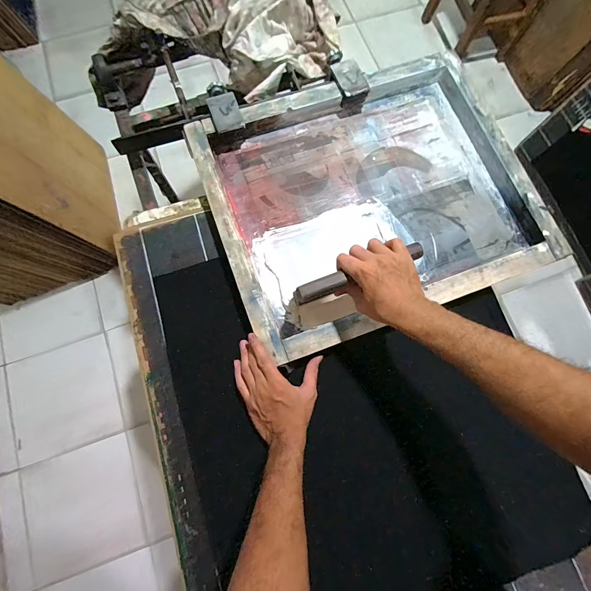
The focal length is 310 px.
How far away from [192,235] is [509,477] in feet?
2.223

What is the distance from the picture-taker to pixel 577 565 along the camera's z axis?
463mm

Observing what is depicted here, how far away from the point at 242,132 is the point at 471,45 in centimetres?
172.3

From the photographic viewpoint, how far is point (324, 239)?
56.0cm

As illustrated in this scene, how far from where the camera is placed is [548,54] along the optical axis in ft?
4.712

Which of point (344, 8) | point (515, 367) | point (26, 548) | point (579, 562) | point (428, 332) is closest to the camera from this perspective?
point (515, 367)

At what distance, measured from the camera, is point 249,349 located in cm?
49.2

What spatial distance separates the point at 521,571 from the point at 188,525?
50.2 centimetres

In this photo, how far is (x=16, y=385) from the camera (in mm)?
1211

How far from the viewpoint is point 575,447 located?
27.7 centimetres

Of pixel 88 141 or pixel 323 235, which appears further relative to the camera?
pixel 88 141

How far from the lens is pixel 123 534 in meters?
1.242

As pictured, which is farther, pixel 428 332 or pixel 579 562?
pixel 579 562

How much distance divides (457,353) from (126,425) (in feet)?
4.294

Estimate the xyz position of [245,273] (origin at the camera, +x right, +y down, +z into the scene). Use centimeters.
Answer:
(-8.3, -3.6, 50.7)

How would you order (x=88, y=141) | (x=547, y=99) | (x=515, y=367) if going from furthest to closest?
(x=547, y=99)
(x=88, y=141)
(x=515, y=367)

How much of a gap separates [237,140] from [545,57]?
1.743 m

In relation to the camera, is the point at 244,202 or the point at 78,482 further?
the point at 78,482

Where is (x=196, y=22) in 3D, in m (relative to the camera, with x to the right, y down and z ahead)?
(-0.195, -0.538, 0.610)

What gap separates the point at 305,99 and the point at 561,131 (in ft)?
4.372

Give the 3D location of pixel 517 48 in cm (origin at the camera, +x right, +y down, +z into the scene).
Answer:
(109.4, -121.8, 152.4)

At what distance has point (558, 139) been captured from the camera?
131.6cm

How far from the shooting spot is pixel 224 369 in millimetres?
549
